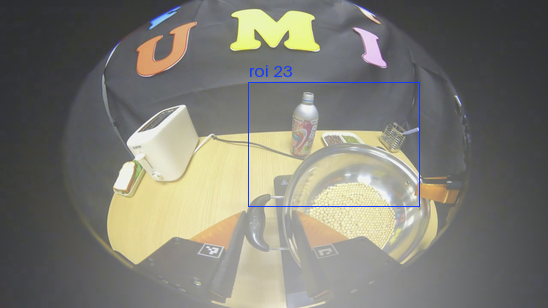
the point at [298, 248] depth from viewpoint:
0.088 metres.
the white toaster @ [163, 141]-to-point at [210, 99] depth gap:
0.208 metres.
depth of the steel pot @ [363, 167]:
0.217 metres.
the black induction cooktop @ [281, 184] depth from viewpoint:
0.280 metres.
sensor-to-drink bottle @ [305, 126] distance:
0.294 metres.
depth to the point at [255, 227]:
0.119 metres.
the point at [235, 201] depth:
0.258 metres.
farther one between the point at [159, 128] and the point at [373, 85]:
The point at [373, 85].
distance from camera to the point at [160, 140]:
0.223 metres.
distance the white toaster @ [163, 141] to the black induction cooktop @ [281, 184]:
0.285 metres.
